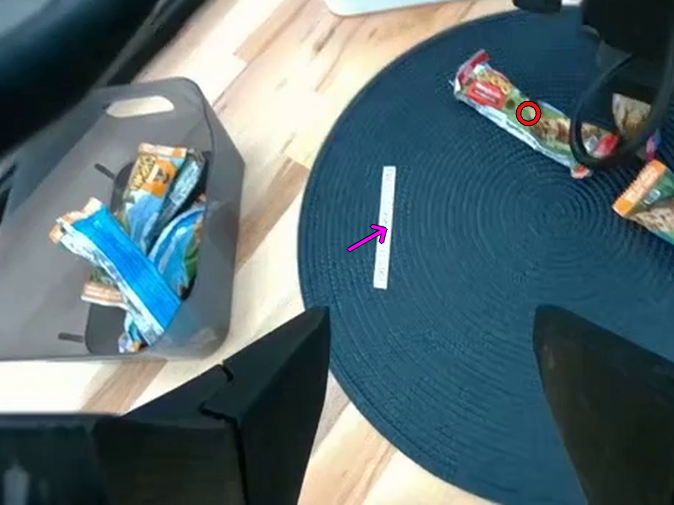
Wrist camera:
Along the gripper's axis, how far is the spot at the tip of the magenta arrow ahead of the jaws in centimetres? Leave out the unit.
24.4

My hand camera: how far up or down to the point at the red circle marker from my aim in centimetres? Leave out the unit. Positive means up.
2.8

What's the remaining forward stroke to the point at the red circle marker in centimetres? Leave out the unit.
26.8

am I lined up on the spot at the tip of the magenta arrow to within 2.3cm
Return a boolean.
False

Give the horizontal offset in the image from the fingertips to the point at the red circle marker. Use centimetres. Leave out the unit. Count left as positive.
-9.0

